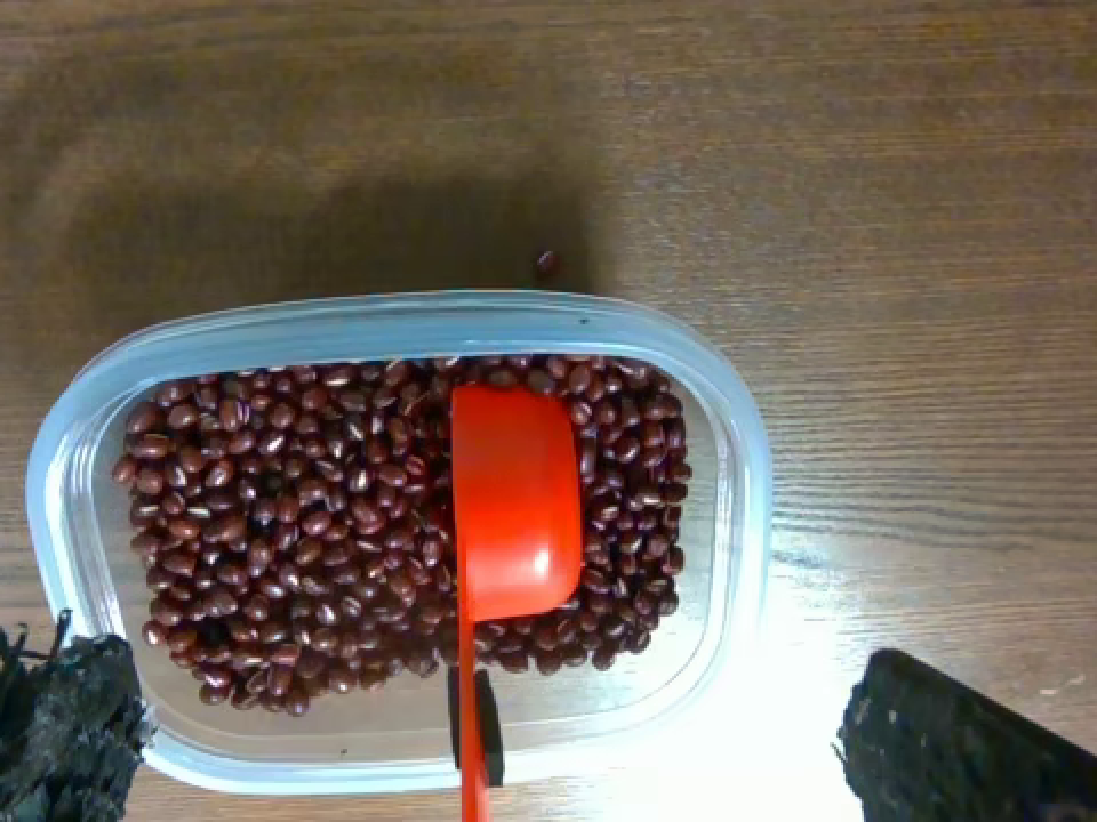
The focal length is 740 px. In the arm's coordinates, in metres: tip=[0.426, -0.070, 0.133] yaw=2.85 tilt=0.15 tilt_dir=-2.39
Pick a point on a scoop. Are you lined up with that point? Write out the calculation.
Scoop: pixel (515, 460)
Spot straight below the gripper: (480, 461)
Offset right in the image: about 0.008 m
Offset up in the image: about -0.001 m
Image right, in the arm's axes = (cos(yaw), sin(yaw)) = (cos(2.85), sin(2.85)) = (-0.958, 0.287)
Image up, in the arm's axes = (-sin(yaw), cos(yaw)) = (-0.287, -0.958)
Move = offset right * image right + offset up * image up = 0.008 * (-0.958, 0.287) + (-0.001) * (-0.287, -0.958) = (-0.007, 0.003) m
Goal = tip + move = (0.426, -0.070) + (-0.007, 0.003) = (0.419, -0.067) m
Distance to move = sqrt((-0.007)^2 + 0.003^2) = 0.008 m
Lined up (within 0.02 m)? 0.008 < 0.02, so yes
